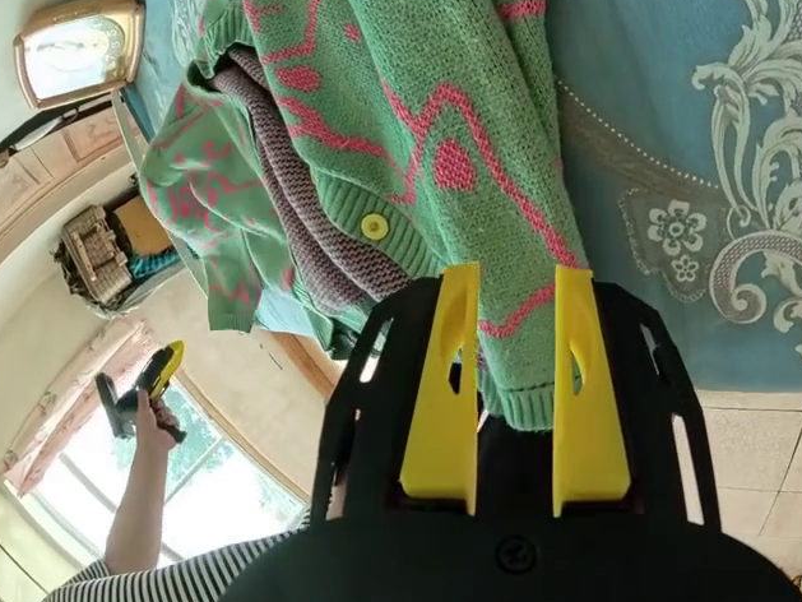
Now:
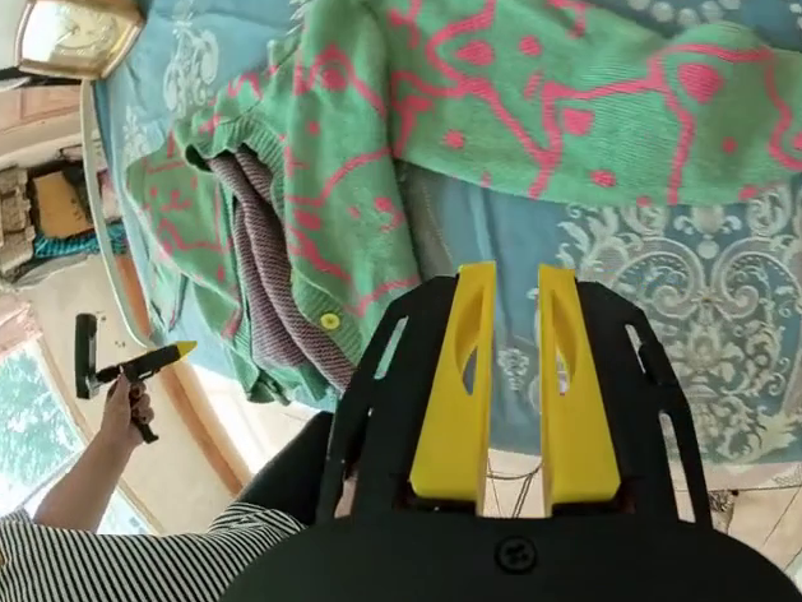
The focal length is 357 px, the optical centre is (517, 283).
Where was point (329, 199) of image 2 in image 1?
[324, 31]
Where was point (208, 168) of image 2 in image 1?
[216, 90]
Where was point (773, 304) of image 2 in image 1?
out of view
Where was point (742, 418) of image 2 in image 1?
out of view
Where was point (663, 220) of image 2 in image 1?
out of view
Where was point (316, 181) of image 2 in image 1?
[302, 15]
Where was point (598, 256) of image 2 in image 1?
out of view
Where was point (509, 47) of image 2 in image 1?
out of view
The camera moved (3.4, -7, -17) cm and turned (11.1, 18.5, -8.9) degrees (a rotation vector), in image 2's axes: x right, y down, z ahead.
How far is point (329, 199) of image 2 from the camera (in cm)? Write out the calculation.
Match in image 1: (324, 31)
Lens distortion: too large to triangulate
Depth: about 34.1 cm
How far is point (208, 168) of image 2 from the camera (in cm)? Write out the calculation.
Match in image 1: (216, 90)
Lens distortion: too large to triangulate
Depth: about 39.4 cm
